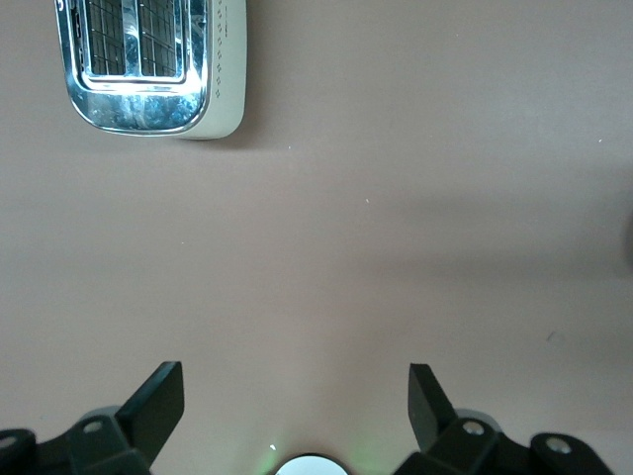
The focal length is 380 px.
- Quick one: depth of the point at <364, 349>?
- 63.1 centimeters
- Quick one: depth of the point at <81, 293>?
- 63.1 centimeters
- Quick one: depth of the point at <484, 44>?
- 52.0 centimeters
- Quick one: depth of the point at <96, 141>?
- 57.3 centimeters
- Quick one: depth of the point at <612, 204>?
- 56.1 centimeters
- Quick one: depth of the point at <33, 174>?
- 58.9 centimeters
